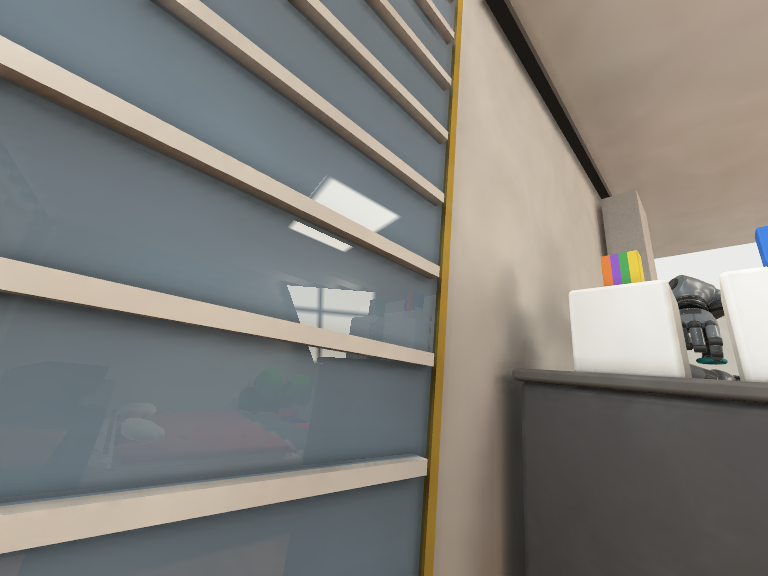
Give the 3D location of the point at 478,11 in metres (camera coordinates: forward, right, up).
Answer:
(0.853, 0.283, 0.828)

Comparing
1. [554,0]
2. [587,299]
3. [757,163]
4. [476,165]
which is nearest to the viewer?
[587,299]

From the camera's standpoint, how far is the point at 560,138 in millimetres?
1281

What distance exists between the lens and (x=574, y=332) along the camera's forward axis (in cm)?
59.8

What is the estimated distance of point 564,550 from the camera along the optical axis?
460mm

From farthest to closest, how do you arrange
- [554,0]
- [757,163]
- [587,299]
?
[757,163], [554,0], [587,299]

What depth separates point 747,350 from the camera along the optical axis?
16.71 inches

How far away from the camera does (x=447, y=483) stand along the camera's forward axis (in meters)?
0.459

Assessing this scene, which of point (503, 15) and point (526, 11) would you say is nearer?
point (503, 15)

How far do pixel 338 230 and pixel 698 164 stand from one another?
2337mm

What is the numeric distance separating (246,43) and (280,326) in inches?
12.57

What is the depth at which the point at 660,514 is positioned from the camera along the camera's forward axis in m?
0.397

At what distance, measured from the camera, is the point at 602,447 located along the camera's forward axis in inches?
18.17

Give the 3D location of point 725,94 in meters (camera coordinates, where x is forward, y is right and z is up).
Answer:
(1.264, 1.516, 0.859)

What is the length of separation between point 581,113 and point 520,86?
670mm

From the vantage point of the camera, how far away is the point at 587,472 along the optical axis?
18.36 inches

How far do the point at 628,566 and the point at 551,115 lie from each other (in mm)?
1465

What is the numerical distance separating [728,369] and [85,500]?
5.733m

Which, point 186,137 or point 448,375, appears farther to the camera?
point 448,375

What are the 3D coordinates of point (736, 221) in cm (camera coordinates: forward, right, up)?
(206.4, 255.5, 48.2)

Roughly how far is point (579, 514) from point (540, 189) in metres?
0.913

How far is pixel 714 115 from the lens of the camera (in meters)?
1.358

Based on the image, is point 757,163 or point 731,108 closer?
point 731,108
